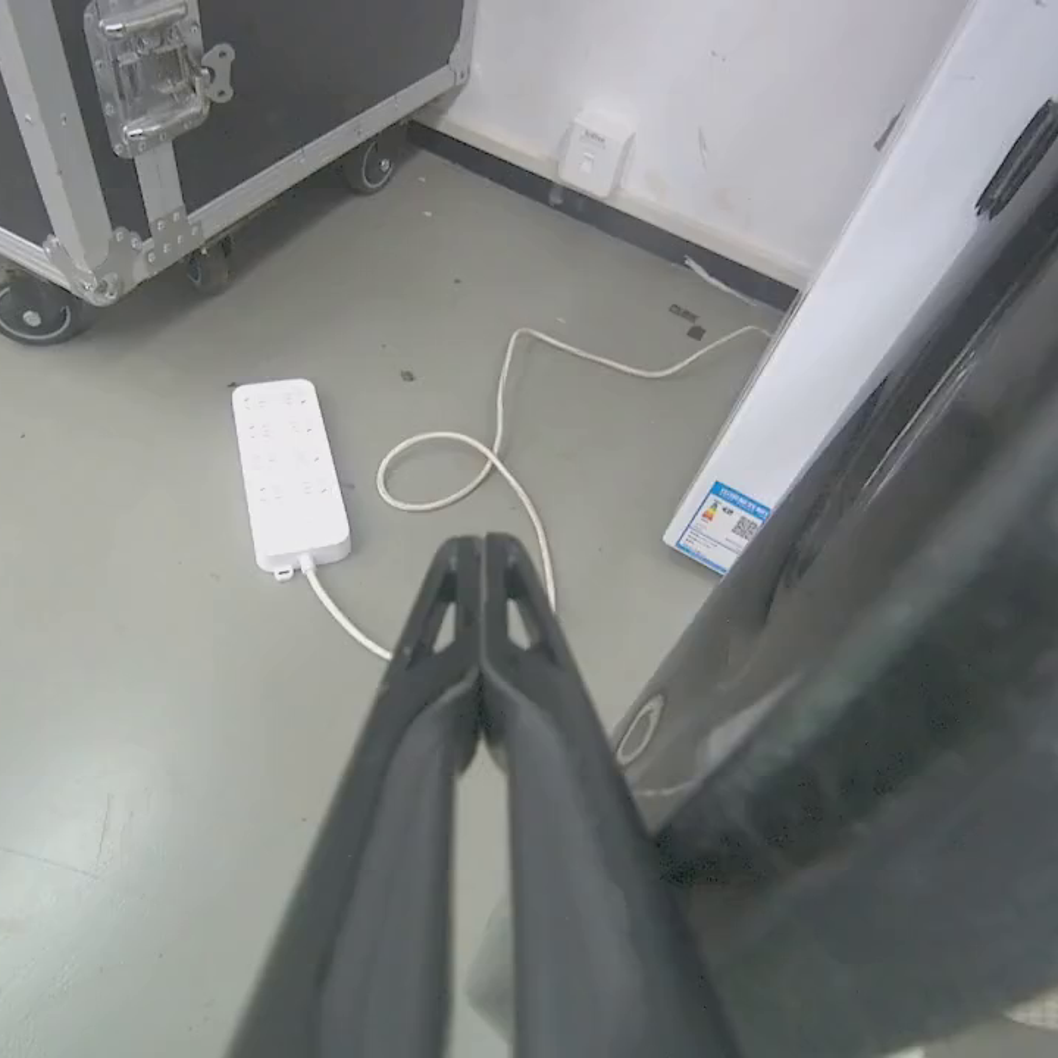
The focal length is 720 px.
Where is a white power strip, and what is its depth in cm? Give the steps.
Pixel: (296, 501)
Edge pixels: (245, 485), (334, 471)
Span in the image = sqrt((334 - 245)^2 + (485 - 471)^2) = 90 px
True span ≈ 9.2 cm
Depth = focal length * true span / span in the image = 720 * 9.2 / 90 = 73.6 cm
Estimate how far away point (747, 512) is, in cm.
66.5
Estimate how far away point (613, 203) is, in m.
1.144
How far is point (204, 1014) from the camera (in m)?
0.499
